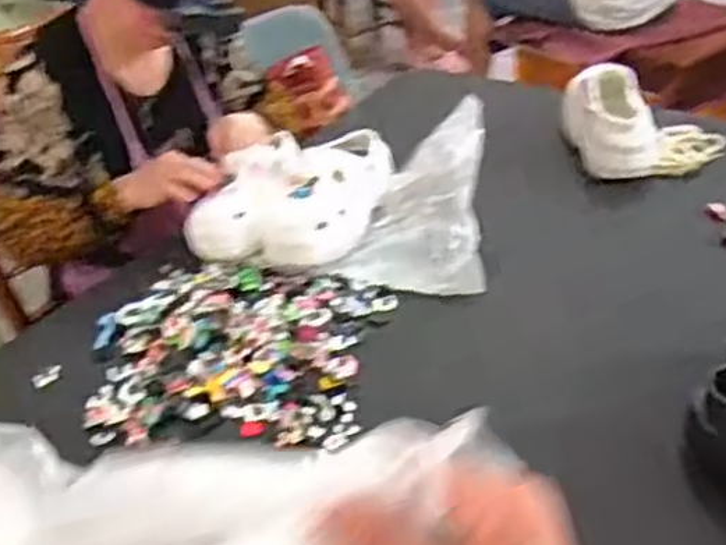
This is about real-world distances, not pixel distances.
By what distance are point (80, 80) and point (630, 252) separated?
0.840 meters

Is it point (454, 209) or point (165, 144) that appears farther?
point (165, 144)

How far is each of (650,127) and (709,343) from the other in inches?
11.95

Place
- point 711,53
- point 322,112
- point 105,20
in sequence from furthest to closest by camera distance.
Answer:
point 711,53, point 322,112, point 105,20

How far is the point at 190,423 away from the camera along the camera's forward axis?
0.916m

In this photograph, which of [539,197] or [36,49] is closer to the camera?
[36,49]

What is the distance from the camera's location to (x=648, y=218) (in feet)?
4.027

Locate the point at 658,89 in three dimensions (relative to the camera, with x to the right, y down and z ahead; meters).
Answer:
(0.756, -0.464, 2.308)

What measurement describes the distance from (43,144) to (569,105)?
0.754 meters

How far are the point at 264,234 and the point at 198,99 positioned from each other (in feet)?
1.075

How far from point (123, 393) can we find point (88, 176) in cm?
44.0

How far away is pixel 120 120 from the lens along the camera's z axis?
50.07 inches

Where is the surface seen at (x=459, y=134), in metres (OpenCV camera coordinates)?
(0.124, -0.178, 1.155)

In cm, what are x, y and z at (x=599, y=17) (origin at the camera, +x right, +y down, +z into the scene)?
(67.5, -72.6, 258.6)

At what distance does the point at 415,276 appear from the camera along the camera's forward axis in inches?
42.21

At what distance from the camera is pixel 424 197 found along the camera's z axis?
1.147 metres

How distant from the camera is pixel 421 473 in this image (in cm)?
30.4

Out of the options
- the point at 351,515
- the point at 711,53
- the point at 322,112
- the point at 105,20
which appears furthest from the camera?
the point at 711,53

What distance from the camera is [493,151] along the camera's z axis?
140.1 cm

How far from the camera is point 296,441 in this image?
879 mm

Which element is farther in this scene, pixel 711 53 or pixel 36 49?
pixel 711 53

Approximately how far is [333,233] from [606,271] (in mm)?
427

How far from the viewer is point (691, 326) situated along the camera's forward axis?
3.860 ft
